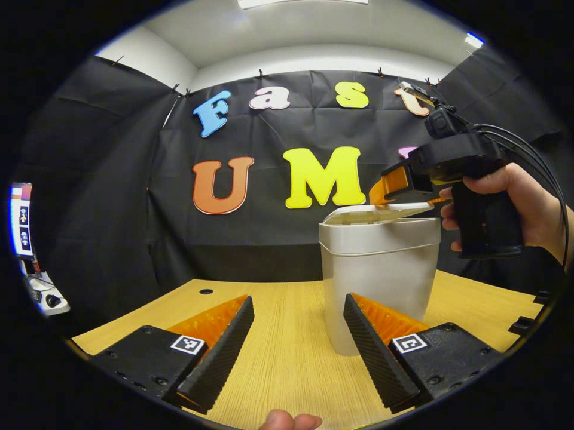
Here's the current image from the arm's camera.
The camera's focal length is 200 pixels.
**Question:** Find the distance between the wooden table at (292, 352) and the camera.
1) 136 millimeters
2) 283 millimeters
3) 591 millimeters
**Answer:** 2) 283 millimeters

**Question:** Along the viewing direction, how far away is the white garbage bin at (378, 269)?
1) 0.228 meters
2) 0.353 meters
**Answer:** 1) 0.228 meters

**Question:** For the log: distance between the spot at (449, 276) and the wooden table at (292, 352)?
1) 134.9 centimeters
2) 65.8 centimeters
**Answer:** 2) 65.8 centimeters

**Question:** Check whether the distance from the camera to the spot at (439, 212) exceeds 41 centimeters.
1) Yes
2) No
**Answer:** 1) Yes

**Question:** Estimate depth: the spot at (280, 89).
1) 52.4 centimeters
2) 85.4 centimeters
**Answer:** 2) 85.4 centimeters

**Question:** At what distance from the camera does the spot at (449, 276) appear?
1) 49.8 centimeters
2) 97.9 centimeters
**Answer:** 1) 49.8 centimeters

